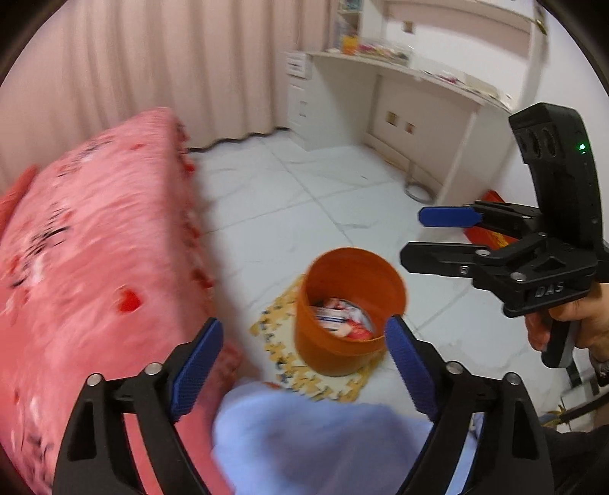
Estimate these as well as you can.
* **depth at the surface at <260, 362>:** 68.1 cm
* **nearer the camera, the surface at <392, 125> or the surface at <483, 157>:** the surface at <483, 157>
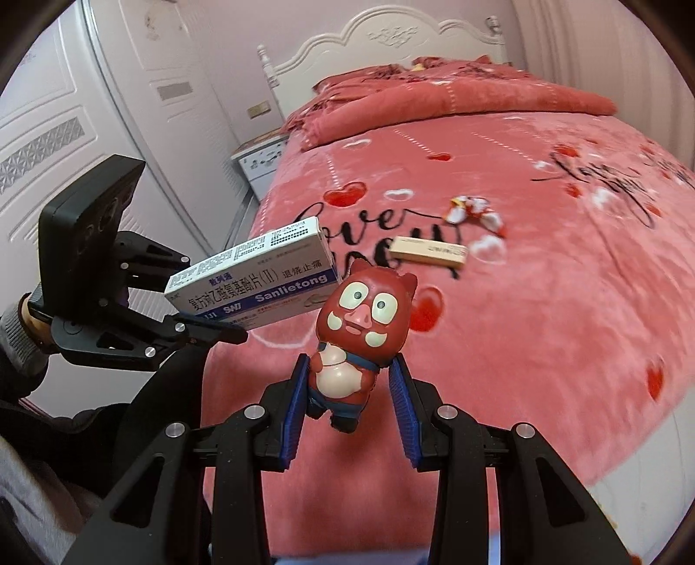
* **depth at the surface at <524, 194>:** 34.0 cm
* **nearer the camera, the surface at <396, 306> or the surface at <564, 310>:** the surface at <396, 306>
